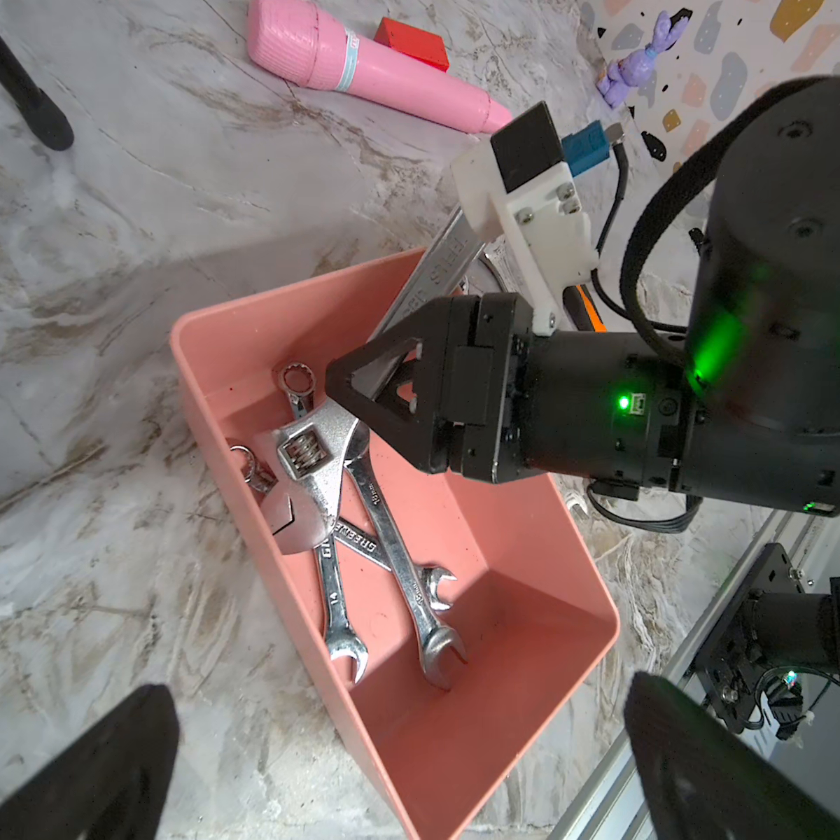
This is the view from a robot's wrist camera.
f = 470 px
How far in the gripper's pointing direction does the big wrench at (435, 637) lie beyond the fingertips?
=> approximately 140 millimeters
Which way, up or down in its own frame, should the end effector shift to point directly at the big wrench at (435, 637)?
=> down
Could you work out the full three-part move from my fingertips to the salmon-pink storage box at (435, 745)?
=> 17 millimeters right, 162 millimeters down, 91 millimeters forward
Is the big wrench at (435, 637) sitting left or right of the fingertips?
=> right
